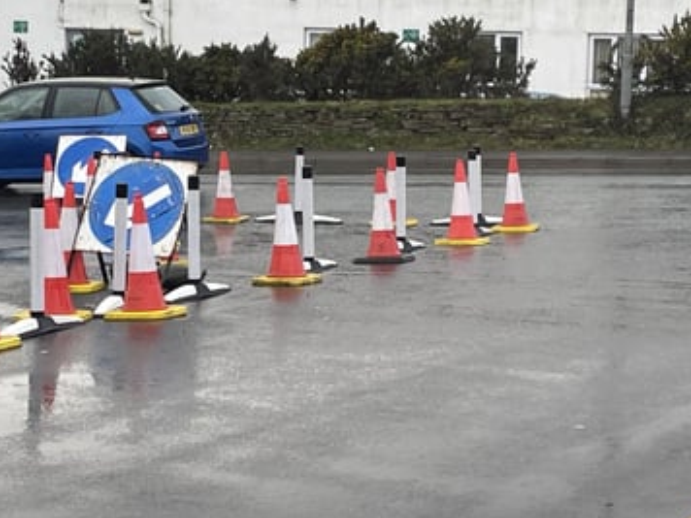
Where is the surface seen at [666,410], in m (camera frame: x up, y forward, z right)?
(-0.78, 9.67, 1.65)

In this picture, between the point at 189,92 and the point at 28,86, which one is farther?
the point at 189,92

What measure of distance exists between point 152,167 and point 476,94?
23.4 m

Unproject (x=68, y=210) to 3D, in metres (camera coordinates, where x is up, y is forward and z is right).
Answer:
(0.37, 14.15, -2.12)

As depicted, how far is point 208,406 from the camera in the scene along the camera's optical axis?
963 cm

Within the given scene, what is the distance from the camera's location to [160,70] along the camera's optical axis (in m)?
37.3

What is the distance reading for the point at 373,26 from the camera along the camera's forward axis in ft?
128

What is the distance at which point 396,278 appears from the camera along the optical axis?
15199 mm

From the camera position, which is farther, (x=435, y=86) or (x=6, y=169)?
(x=435, y=86)

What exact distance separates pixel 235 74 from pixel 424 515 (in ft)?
100

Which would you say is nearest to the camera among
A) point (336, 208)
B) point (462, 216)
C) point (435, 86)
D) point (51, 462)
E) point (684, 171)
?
point (51, 462)

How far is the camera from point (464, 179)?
1800cm

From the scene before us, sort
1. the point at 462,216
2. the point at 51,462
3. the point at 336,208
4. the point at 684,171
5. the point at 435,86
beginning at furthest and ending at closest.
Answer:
the point at 435,86
the point at 684,171
the point at 336,208
the point at 462,216
the point at 51,462

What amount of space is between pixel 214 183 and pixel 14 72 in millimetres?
14117

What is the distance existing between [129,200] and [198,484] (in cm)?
648

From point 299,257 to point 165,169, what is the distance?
1.31 m

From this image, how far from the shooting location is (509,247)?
17.5 meters

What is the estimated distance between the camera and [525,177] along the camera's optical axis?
27198 mm

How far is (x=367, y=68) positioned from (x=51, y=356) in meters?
26.6

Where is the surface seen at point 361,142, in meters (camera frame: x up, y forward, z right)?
(2.20, 35.19, 0.31)

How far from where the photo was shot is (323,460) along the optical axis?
836 cm

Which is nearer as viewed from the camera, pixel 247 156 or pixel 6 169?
pixel 6 169

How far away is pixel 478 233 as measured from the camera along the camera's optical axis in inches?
733
